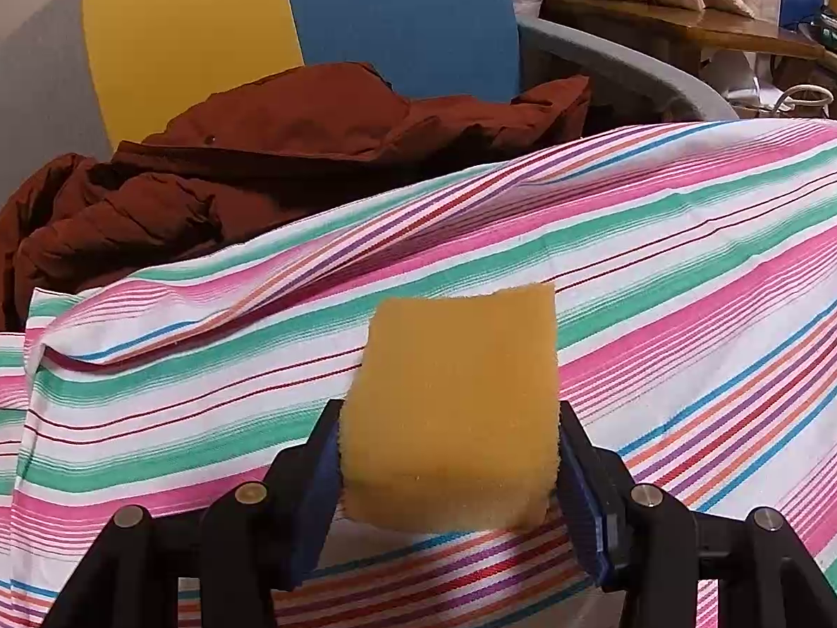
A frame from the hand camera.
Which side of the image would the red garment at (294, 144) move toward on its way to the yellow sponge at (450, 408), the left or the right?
right
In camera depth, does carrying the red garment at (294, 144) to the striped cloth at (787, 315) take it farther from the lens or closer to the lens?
closer
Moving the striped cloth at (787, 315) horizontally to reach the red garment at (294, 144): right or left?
left
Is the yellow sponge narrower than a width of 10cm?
Yes.
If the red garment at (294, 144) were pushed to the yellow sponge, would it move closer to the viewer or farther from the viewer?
closer
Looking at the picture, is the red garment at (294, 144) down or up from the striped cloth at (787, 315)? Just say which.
up
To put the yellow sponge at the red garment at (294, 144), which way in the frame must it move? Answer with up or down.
up
